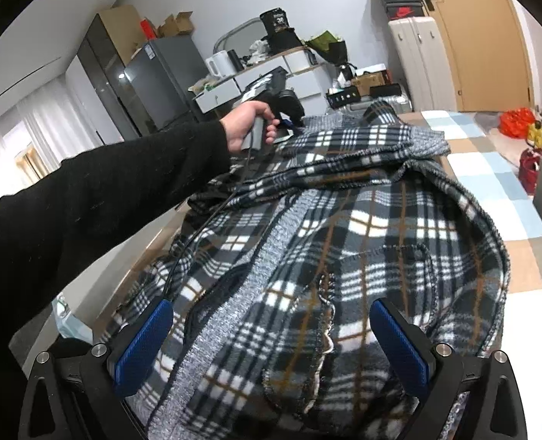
In three-dimensional space, how far apart are the point at column 450, row 322 and the point at column 403, row 367?
Approx. 2.4 inches
How far is the point at column 450, row 322 from where the picture was taken?
Approx. 3.8 inches
Guess how far the point at column 269, row 425 is from the lens.
Approx. 4.9 inches
Estimate how far from the lens the point at column 199, row 251 is.
Approx. 12.3 inches
Camera-to-point at column 264, row 35 range?
Approx. 55.2 inches
Checking: how far is the point at column 384, row 183 from the point at column 439, row 326?
Approx. 8.7 inches
